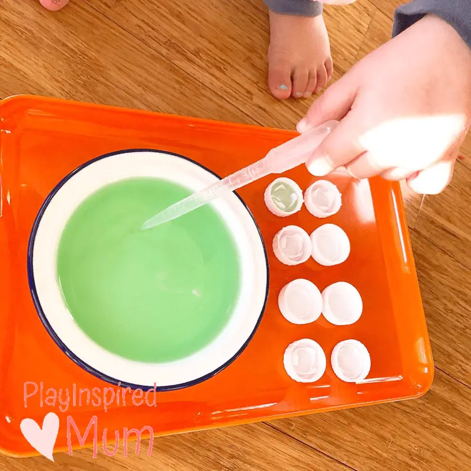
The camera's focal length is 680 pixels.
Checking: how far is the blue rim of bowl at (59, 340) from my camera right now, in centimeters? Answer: 49.2 centimeters
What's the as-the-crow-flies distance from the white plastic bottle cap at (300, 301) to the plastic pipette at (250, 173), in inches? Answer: 5.5 inches
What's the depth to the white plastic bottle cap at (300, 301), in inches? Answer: 23.0 inches
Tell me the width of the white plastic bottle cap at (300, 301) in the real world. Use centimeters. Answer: 3.8 centimeters
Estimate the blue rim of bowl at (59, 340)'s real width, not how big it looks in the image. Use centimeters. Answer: 17.7 centimeters
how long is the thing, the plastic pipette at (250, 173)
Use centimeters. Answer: 15.8 centimeters
